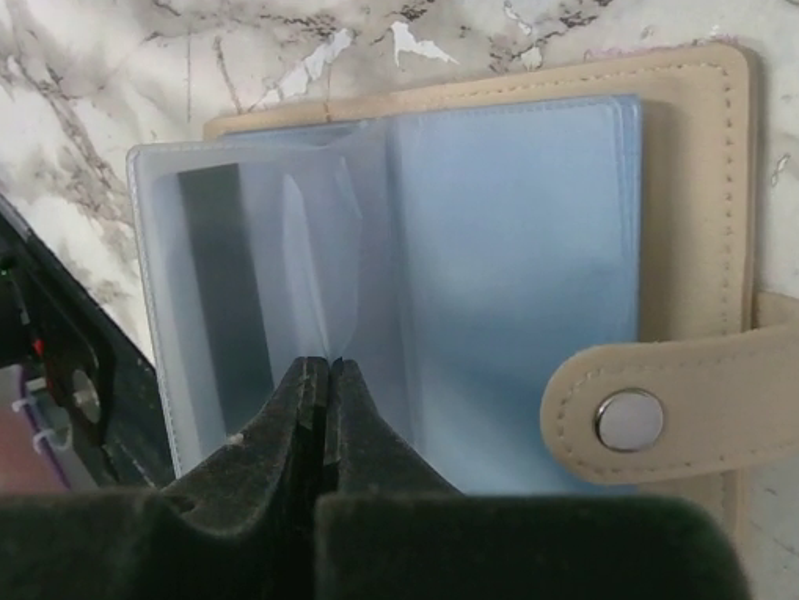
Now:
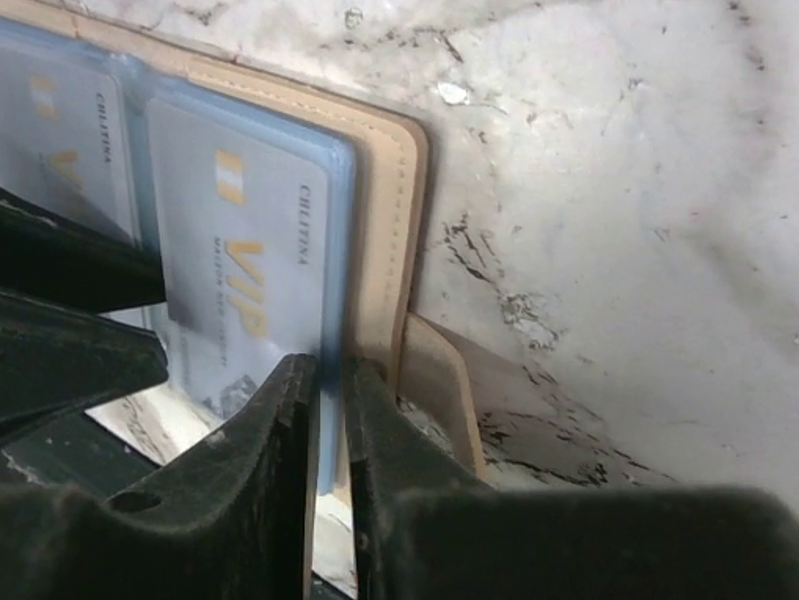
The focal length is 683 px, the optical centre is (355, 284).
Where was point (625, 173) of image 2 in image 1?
out of view
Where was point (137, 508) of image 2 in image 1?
on the gripper
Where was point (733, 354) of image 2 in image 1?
out of view
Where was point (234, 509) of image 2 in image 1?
on the gripper
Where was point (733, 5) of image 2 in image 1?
out of view
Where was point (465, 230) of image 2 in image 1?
out of view
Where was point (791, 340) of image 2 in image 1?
out of view
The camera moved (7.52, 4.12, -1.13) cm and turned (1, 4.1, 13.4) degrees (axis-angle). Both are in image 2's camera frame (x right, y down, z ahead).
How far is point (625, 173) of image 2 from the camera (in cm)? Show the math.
Match in image 1: out of view, so can't triangulate
Depth by eye ~ 10.3 cm
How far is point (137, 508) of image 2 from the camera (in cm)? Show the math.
Match in image 1: it moves with the camera, so can't triangulate
Depth by eye ~ 7.0 cm
